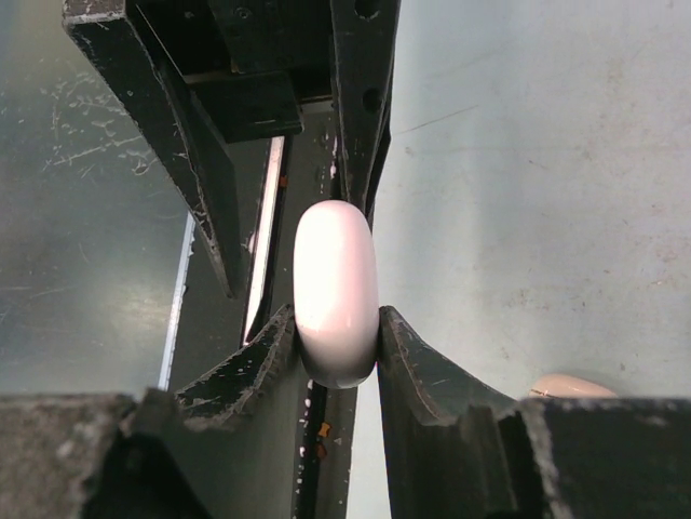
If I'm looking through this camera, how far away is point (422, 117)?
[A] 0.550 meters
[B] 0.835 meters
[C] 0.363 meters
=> [C]
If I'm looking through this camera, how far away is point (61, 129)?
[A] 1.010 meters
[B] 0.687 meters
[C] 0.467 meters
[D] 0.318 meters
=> [C]
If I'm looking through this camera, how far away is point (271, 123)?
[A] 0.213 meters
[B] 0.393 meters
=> [A]
